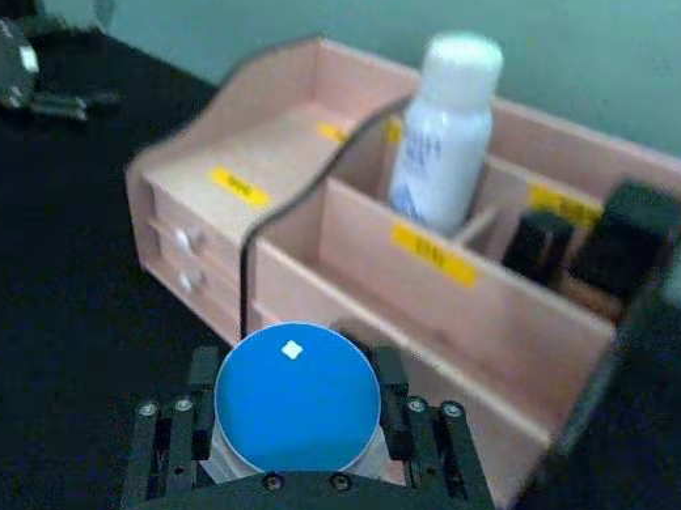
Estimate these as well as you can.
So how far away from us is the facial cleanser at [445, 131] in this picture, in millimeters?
Roughly 249 mm.
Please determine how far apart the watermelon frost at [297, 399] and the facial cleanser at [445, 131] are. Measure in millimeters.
About 157 mm apart.
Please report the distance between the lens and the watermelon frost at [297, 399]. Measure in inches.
The camera is 5.8 in from the watermelon frost at [297, 399].
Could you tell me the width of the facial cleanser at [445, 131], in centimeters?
roughly 4.2 cm
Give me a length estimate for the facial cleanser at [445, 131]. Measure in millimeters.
100 mm end to end.
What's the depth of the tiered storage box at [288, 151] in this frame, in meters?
It's 0.375 m away.
